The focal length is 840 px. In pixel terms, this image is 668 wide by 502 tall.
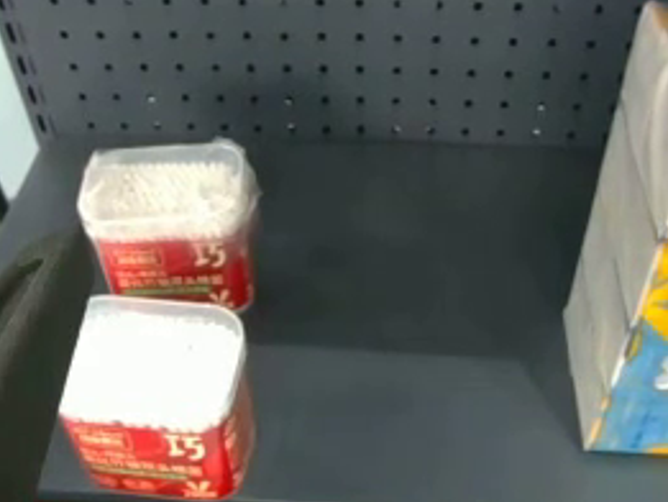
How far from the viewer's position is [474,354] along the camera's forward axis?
473 millimetres

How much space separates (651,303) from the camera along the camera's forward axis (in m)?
0.339

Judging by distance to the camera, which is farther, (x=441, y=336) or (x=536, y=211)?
(x=536, y=211)

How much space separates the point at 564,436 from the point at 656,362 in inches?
3.37

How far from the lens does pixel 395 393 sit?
45.5 cm

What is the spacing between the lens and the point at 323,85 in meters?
0.582

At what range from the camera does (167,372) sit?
1.217ft

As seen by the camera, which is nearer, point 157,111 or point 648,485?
point 648,485

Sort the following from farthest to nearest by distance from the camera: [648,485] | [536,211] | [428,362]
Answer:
[536,211]
[428,362]
[648,485]

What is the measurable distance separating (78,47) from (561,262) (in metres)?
0.352

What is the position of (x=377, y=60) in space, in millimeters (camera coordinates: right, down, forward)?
(29, -126, 564)

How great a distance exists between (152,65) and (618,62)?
1.021 feet

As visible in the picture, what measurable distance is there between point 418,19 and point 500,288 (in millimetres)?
179

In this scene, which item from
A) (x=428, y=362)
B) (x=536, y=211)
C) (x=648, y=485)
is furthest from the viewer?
(x=536, y=211)

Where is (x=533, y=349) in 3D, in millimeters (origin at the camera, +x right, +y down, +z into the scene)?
(114, 57, 475)

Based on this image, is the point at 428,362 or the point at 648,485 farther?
the point at 428,362

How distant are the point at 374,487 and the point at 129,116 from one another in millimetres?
341

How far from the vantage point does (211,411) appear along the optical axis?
1.181 ft

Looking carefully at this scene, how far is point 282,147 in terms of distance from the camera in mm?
607

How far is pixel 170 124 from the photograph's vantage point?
0.618 m

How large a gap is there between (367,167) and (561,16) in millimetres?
159

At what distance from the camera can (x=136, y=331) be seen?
386 millimetres

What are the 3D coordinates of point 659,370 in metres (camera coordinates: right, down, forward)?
(0.144, 0.053, 0.368)
